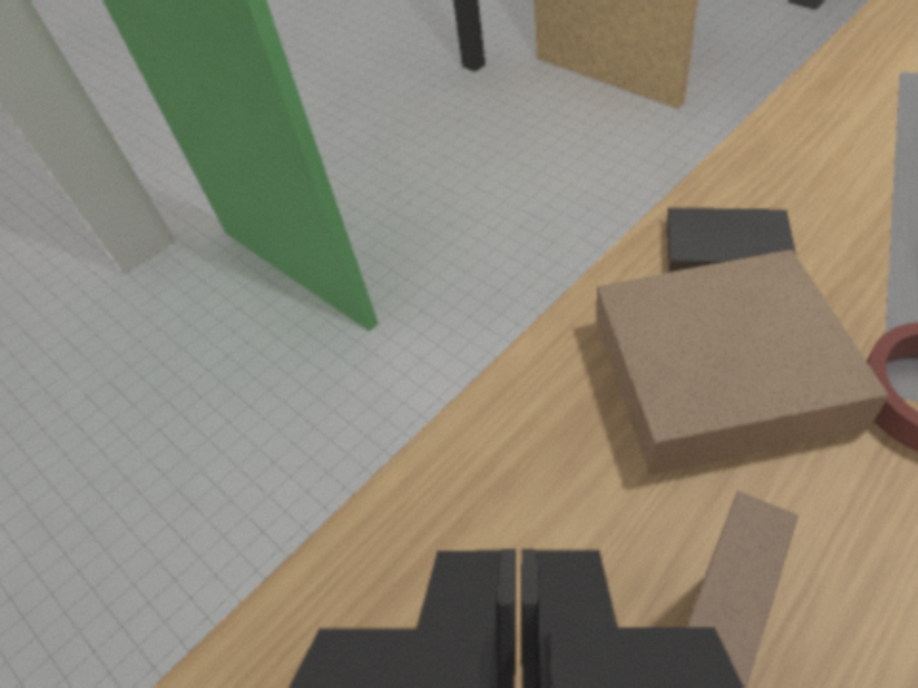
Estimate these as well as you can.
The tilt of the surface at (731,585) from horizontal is 0 degrees.
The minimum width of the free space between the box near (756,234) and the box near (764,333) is 0.011m.
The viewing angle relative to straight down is 40 degrees.
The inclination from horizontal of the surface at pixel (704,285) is 0 degrees.
